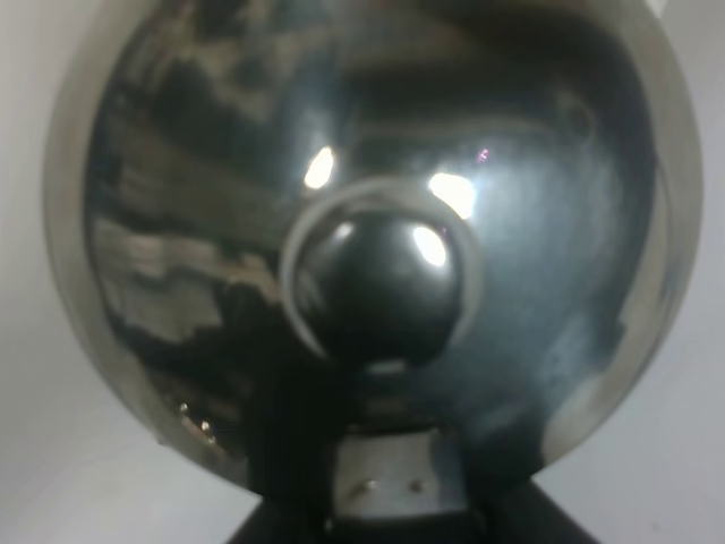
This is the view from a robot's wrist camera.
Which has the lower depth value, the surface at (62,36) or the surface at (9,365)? the surface at (62,36)
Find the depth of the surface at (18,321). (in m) 0.197 m
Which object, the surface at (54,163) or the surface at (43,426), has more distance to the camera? the surface at (43,426)
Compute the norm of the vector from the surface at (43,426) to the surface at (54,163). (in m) 0.093 m
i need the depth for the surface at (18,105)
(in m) 0.169 m
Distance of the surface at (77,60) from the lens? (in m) 0.173 m
